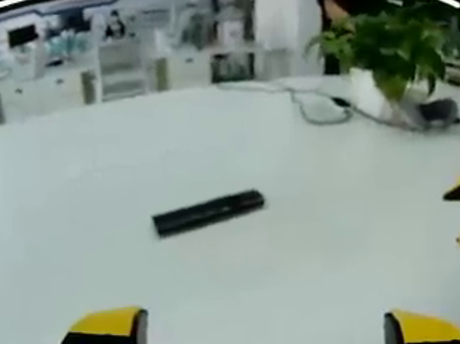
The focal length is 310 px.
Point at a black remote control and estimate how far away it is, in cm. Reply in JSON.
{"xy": [208, 212], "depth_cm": 37.9}
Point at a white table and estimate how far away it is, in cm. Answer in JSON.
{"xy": [268, 309], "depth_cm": 25.4}
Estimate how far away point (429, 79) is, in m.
0.721
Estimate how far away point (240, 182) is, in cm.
46.9
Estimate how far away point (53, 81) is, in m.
2.001
